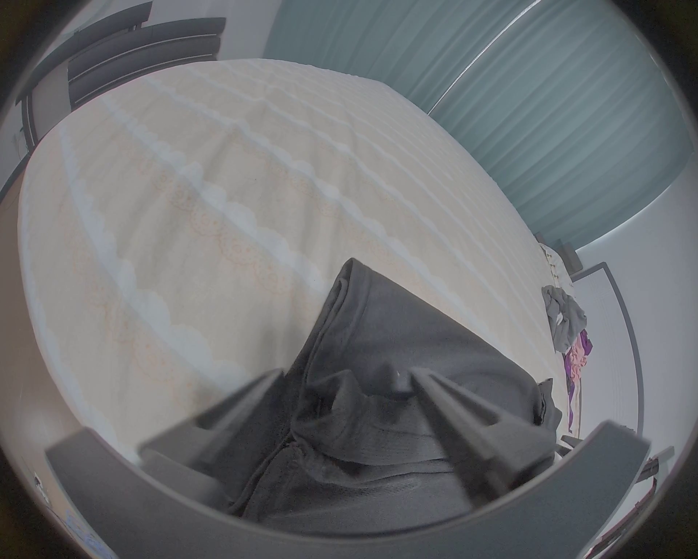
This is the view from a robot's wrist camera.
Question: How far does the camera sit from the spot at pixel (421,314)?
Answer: 15.2 centimetres

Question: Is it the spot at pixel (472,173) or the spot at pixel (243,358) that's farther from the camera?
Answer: the spot at pixel (472,173)

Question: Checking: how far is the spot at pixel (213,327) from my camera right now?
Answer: 8.3 centimetres

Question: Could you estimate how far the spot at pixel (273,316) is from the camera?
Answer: 10.0 centimetres

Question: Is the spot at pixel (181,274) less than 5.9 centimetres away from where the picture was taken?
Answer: no

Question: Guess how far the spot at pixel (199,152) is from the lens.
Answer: 11.1 centimetres

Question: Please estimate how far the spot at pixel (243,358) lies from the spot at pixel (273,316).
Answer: 2.8 centimetres

